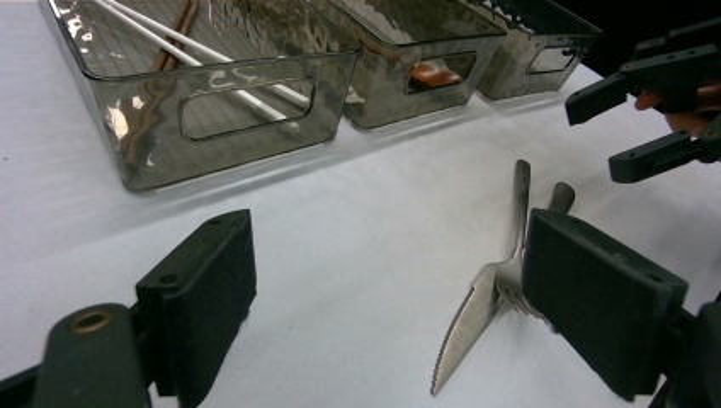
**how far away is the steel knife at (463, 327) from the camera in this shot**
211 mm

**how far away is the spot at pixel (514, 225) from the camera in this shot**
280 mm

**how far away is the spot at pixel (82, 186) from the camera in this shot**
210 mm

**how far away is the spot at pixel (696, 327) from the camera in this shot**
61 mm

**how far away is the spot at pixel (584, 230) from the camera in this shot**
84 mm

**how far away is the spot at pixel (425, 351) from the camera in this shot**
197 mm

